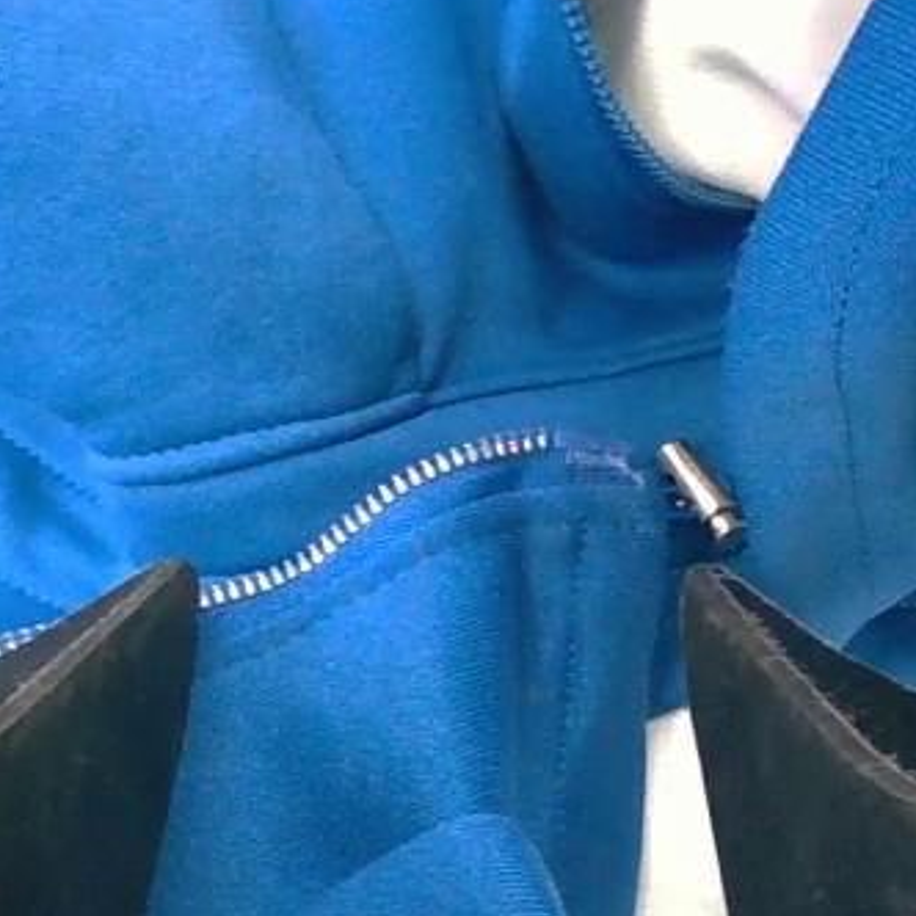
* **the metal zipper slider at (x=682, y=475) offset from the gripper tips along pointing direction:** 4.8 centimeters
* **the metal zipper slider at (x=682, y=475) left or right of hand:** right
